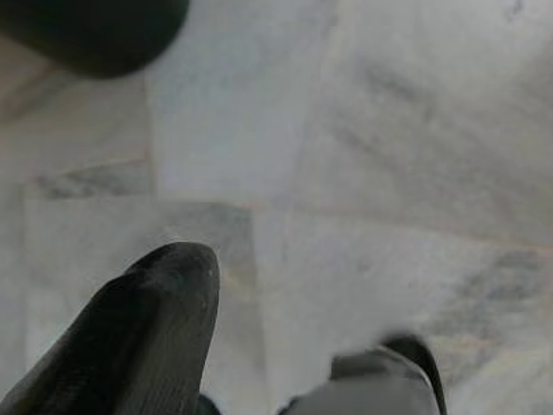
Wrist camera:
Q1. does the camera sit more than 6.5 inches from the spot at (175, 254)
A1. no

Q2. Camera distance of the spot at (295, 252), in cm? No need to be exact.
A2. 67 centimeters

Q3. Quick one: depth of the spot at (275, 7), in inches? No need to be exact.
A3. 28 inches

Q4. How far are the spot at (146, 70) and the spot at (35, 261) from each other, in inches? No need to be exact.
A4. 12 inches

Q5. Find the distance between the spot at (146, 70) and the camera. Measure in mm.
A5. 759 millimeters

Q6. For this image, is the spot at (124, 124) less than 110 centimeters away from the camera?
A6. yes

